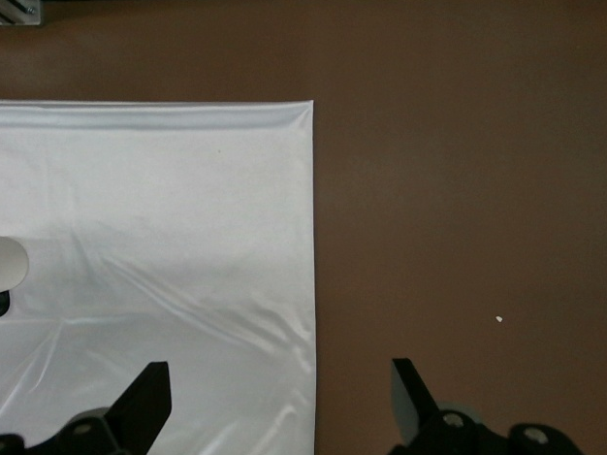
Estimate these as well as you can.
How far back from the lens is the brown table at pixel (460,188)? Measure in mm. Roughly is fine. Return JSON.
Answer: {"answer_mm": 538}
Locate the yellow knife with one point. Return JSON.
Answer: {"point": null}
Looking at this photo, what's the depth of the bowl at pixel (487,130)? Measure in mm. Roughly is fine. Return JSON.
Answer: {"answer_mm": null}
